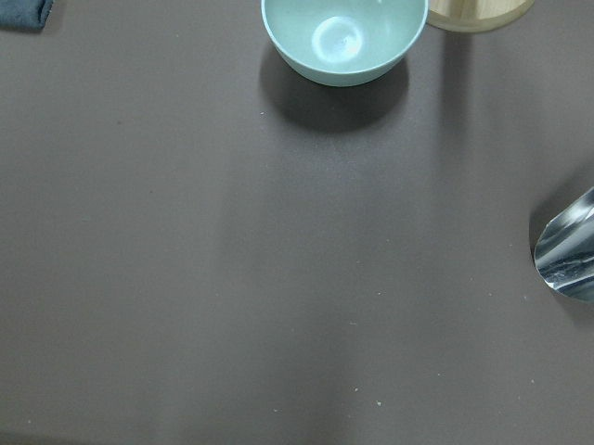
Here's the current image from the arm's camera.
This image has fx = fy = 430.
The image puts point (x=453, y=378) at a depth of 33.1 cm.
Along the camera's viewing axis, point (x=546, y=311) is 33.9 cm out.
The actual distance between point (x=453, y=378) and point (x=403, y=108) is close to 23.0 cm.
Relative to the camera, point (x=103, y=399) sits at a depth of 34.1 cm.
